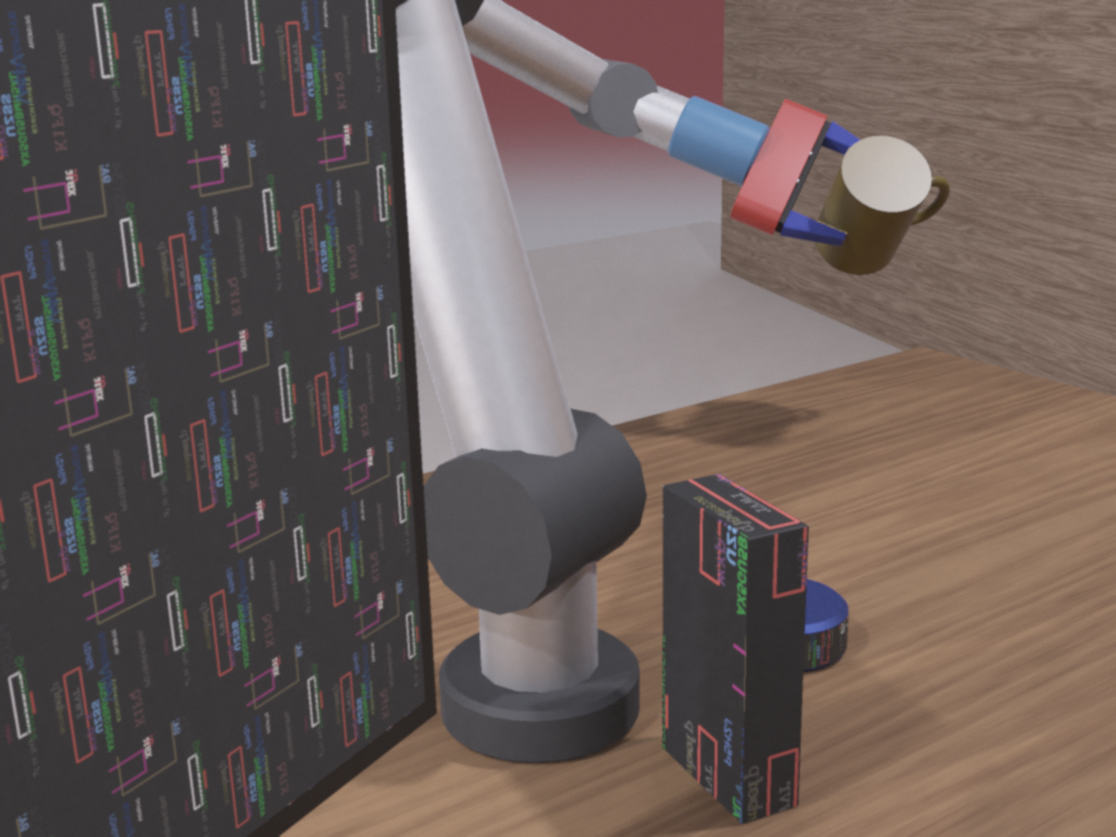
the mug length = 5.2 in
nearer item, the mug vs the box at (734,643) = The box
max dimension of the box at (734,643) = 7.2 in
